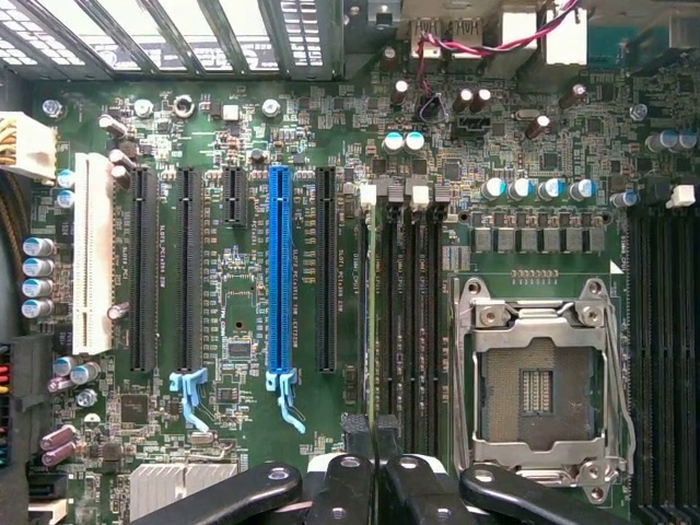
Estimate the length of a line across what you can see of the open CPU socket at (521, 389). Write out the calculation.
True span ≈ 7.7 cm
Opposite edges: (454, 389), (622, 391)
Span in the image = sqrt((622 - 454)^2 + (391 - 389)^2) = 168 px
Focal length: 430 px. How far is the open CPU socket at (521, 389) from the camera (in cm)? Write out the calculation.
Depth = focal length * true span / span in the image = 430 * 7.7 / 168 = 19.7 cm
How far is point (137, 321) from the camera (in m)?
0.187
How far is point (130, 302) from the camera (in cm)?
18.7
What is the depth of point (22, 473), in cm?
16.9
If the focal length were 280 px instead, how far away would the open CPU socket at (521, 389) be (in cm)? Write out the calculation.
Depth = focal length * true span / span in the image = 280 * 7.7 / 168 = 12.8 cm
